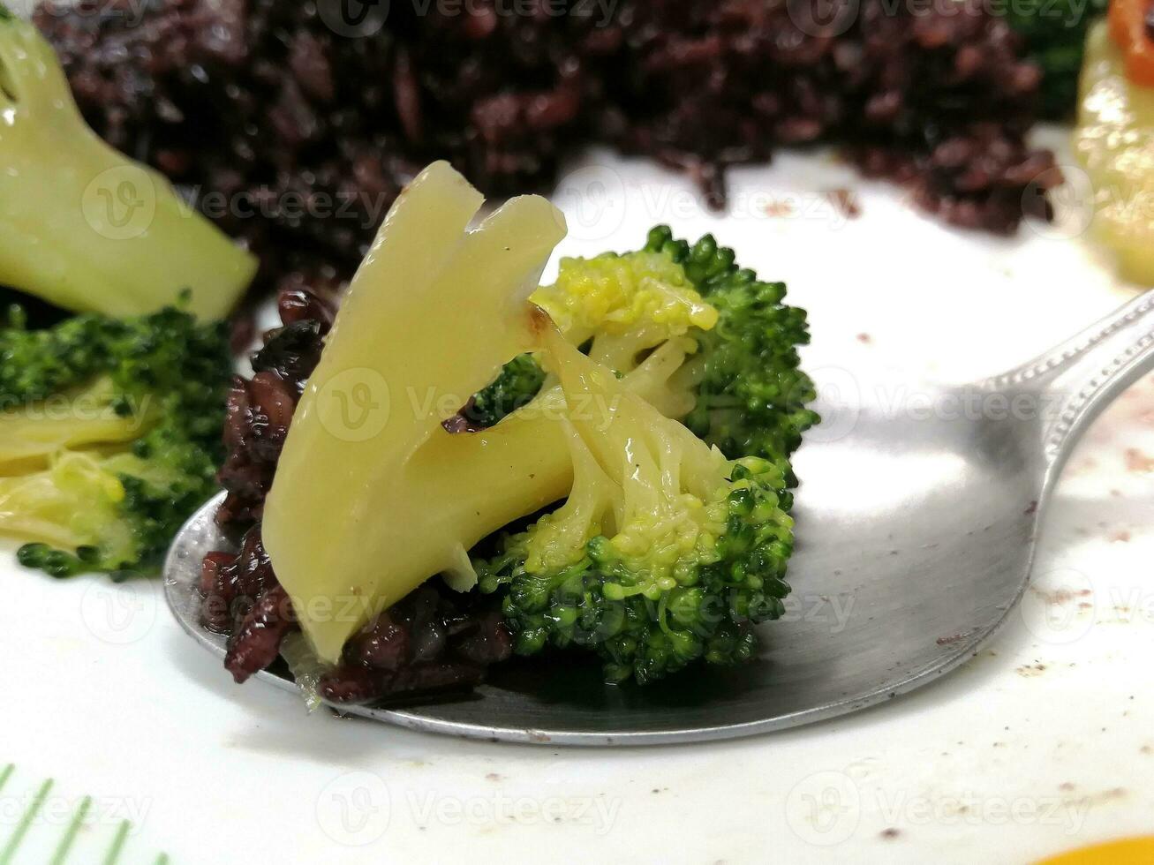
need width of the food on spoon at x=516, y=461
Measure in centimeters.
around 4.6 centimeters
open gripper how much for the broccoli floret at x=645, y=541 in centimeters?
around 2.2 centimeters
